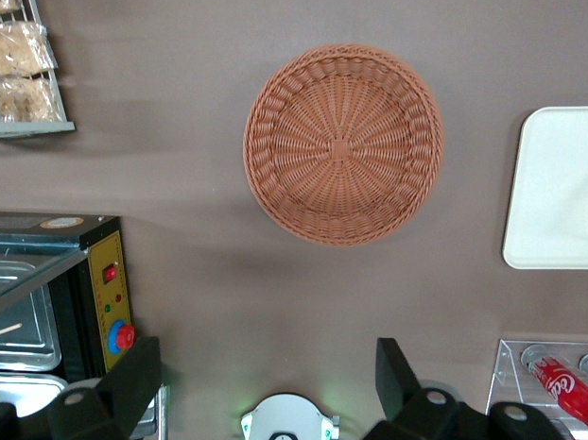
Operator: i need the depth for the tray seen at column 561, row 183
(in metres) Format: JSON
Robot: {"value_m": 0.583}
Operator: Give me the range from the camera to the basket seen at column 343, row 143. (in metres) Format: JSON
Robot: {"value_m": 0.576}
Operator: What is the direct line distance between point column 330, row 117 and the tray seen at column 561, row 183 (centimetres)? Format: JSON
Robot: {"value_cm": 38.8}
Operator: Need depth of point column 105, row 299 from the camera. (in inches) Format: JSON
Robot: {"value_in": 23.5}
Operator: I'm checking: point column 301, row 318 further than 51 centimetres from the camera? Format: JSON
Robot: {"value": true}
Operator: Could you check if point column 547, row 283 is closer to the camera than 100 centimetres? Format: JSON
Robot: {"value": true}
